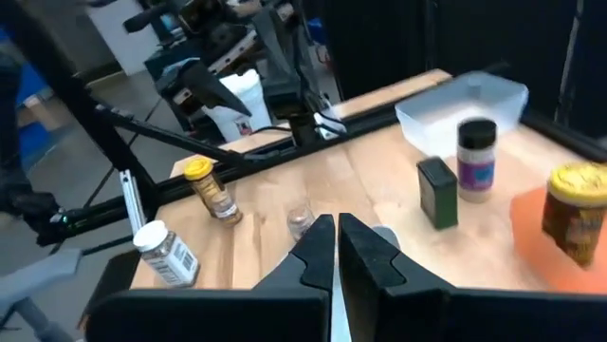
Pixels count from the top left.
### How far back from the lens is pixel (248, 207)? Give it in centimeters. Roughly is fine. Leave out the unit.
57

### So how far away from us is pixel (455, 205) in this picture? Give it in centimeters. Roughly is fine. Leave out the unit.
39

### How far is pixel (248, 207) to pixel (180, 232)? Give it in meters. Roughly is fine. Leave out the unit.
0.14

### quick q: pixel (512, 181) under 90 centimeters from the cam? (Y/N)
Y

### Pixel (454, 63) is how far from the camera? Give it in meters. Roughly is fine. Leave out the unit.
1.25

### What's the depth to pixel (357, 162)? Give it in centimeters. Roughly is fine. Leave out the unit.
59

